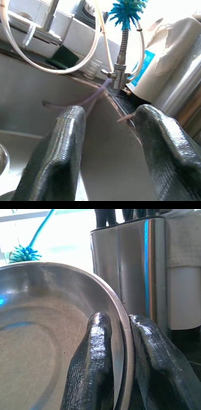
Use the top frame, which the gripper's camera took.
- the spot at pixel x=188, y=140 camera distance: 6.2 cm
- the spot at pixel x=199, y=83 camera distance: 32.8 cm
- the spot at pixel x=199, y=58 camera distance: 32.8 cm
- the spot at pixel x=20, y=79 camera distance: 41.4 cm
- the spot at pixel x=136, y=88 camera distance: 48.0 cm
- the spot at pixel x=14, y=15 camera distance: 35.4 cm
